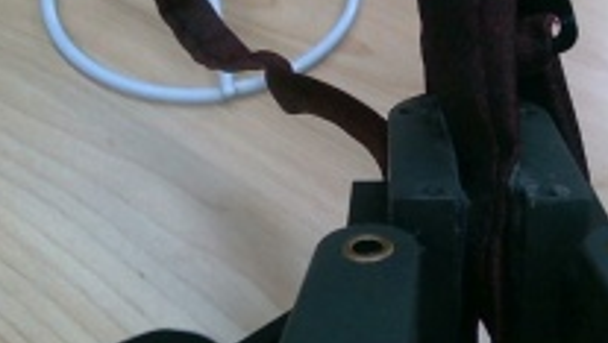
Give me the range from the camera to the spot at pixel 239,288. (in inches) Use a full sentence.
Seen from the camera, the spot at pixel 239,288 lies at a depth of 8.7 inches.
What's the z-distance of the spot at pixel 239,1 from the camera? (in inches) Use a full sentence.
In this image, the depth of the spot at pixel 239,1 is roughly 11.3 inches.
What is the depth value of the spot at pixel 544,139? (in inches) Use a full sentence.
Measured from the camera, the spot at pixel 544,139 is 3.4 inches away.
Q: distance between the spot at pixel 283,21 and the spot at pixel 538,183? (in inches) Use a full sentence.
The spot at pixel 538,183 lies at a distance from the spot at pixel 283,21 of about 8.6 inches.
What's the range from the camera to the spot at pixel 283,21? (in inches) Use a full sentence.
The spot at pixel 283,21 sits 11.1 inches from the camera.
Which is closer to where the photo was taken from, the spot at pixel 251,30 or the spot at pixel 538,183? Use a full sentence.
Of the spot at pixel 251,30 and the spot at pixel 538,183, the shallower in depth is the spot at pixel 538,183.
